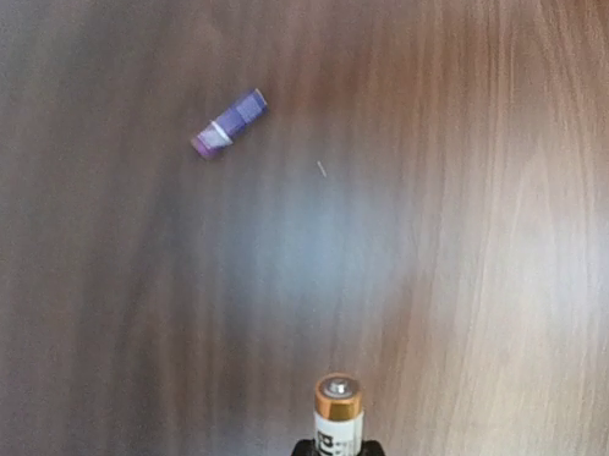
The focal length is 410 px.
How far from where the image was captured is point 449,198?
0.620 feet

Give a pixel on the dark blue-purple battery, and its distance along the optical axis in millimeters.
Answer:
(228, 122), 205 millimeters

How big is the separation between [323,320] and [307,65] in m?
0.135

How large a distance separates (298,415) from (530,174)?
6.50 inches

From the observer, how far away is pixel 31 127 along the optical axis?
0.239 metres

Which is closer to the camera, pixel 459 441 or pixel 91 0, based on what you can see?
pixel 459 441

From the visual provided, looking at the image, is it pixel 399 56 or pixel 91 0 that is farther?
pixel 91 0

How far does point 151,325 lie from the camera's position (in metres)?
0.200

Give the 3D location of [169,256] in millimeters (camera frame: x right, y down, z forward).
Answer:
(-70, 14, 205)

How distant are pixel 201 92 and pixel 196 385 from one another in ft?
0.517

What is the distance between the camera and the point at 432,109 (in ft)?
0.651

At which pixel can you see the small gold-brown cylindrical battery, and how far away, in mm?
(338, 405), 79 mm

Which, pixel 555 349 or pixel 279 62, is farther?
pixel 279 62

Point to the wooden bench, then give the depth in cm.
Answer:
(494, 247), 18.2 cm

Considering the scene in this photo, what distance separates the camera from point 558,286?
17.3cm

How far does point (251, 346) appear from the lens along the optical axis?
0.191m

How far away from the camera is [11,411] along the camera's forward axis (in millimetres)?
205

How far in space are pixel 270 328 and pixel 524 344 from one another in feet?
0.401

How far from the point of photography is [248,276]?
197mm

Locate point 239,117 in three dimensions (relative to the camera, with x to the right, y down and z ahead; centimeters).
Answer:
(-3.4, -5.7, 20.6)
